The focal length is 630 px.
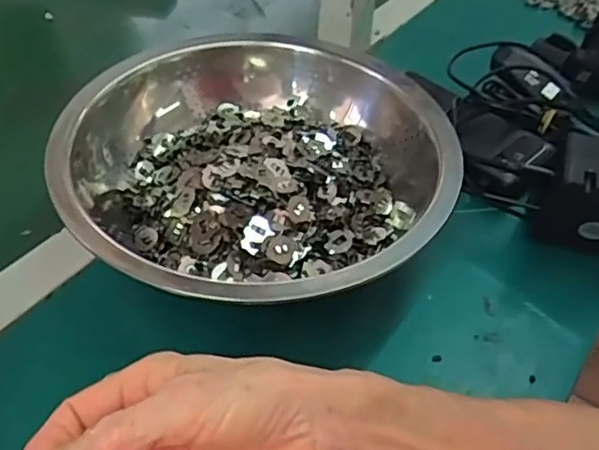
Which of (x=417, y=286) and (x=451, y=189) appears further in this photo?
(x=417, y=286)

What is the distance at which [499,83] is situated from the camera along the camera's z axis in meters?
0.56

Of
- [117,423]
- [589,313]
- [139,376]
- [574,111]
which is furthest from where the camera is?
[574,111]

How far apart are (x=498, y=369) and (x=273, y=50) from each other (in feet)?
0.97

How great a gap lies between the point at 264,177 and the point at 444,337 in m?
0.15

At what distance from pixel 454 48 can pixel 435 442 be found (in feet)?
1.83

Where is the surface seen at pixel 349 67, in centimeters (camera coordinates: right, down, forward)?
(4.0, -12.5, 49.9)

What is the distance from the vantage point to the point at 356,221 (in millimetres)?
425

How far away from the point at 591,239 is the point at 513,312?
83mm

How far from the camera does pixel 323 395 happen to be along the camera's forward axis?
0.873 ft

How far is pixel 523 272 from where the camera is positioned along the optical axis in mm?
445

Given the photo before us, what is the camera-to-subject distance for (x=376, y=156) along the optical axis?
1.599ft

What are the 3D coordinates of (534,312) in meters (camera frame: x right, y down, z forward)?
(0.155, 0.058, 0.413)

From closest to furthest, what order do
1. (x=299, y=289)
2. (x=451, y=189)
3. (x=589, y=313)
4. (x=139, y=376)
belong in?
1. (x=139, y=376)
2. (x=299, y=289)
3. (x=451, y=189)
4. (x=589, y=313)

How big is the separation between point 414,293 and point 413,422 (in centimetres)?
14.7

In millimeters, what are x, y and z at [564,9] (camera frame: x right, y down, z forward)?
(305, -248, 724)

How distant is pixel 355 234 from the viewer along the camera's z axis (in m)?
0.42

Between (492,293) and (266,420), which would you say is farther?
(492,293)

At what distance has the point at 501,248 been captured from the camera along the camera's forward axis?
1.501 ft

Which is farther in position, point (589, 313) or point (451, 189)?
point (589, 313)

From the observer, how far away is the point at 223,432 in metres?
0.25

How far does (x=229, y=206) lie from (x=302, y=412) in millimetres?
164

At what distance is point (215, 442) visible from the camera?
252 mm
